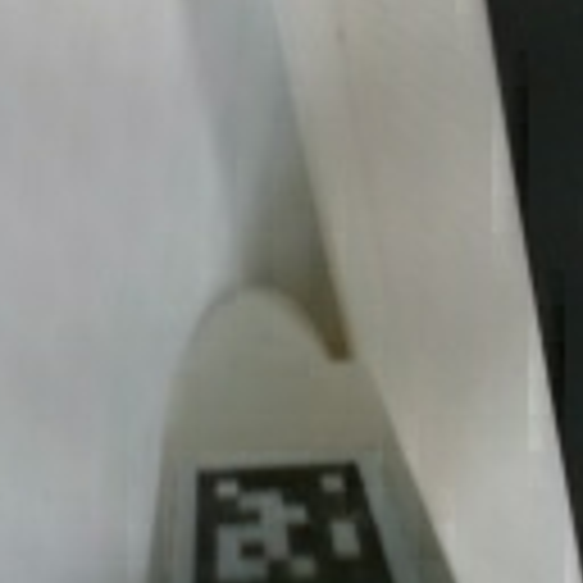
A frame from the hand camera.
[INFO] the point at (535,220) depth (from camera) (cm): 14.4
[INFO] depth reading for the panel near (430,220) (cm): 11.3
